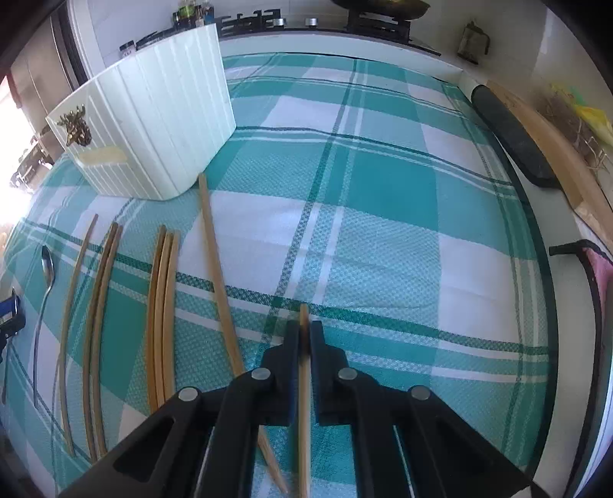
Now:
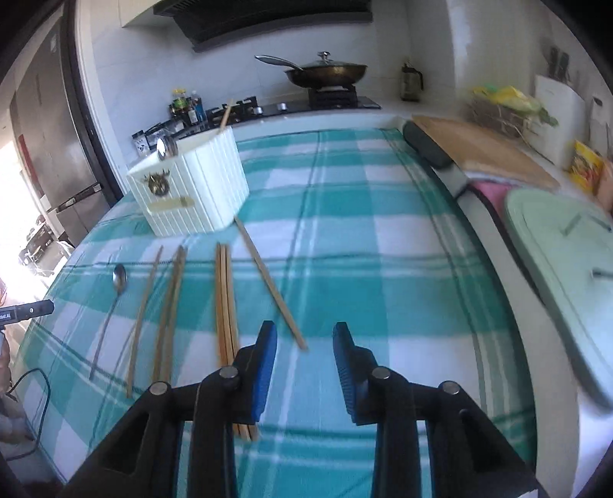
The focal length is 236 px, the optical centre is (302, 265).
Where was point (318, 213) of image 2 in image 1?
[344, 199]
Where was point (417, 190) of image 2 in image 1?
[496, 194]
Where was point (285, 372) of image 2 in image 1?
out of view
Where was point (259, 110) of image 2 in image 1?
[280, 22]
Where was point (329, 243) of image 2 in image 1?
[355, 281]
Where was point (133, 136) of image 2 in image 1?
[121, 48]
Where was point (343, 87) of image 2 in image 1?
[394, 20]
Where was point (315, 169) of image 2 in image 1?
[347, 109]
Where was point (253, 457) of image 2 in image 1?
out of view
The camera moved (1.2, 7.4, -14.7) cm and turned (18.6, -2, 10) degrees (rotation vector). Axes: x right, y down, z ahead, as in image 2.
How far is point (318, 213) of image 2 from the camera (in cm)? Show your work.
Match in image 1: (344, 199)
Lens distortion: small
Without the rotation = (344, 199) rotated by (-18.6, 2, -10) degrees = (346, 270)
Shift in y = 270 − 213 = 57 px
Pixels from centre = 270 − 265 = 5 px
Depth = (focal length × move down − pixels from centre × move ahead) ÷ shift = (236 × 7.4 − 5 × (-14.7)) ÷ 57 = (1746.4 − (-73.5)) ÷ 57 = 1819.9 ÷ 57 = 31.9 cm
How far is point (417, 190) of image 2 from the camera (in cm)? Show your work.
Match in image 1: (496, 194)
Lens distortion: too large to triangulate
Estimated depth ≈ 33.5 cm
